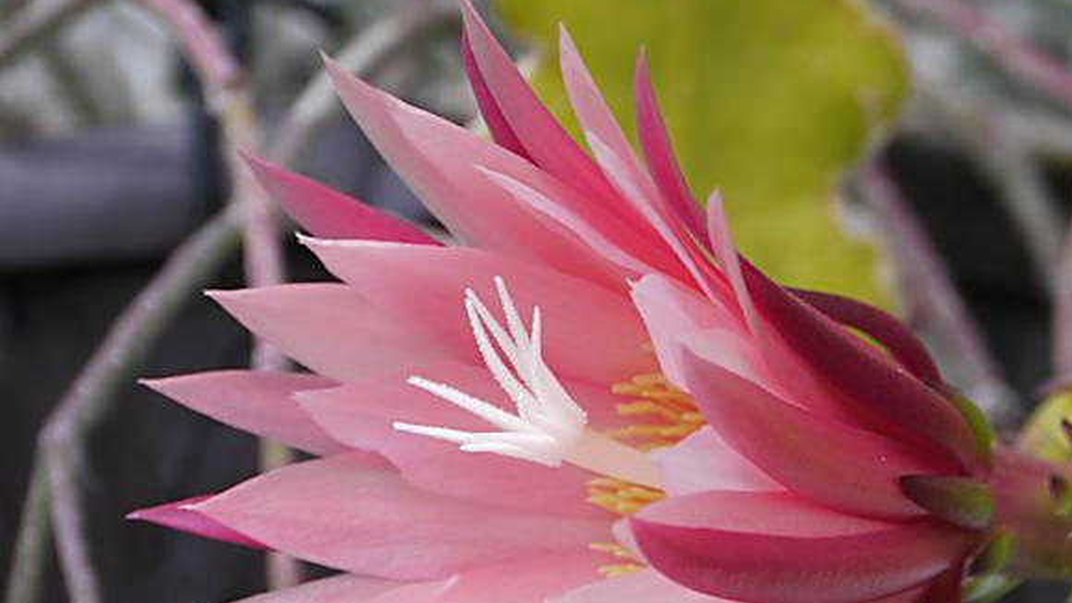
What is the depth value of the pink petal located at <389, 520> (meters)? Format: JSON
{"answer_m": 0.199}
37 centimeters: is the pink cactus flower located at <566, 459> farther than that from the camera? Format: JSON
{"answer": false}
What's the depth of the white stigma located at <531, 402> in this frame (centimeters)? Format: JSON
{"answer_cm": 19.1}
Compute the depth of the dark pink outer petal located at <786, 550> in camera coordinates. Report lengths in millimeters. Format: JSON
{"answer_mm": 176}
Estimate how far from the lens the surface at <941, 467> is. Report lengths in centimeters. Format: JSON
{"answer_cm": 19.3}
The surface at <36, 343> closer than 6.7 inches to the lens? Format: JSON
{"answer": false}
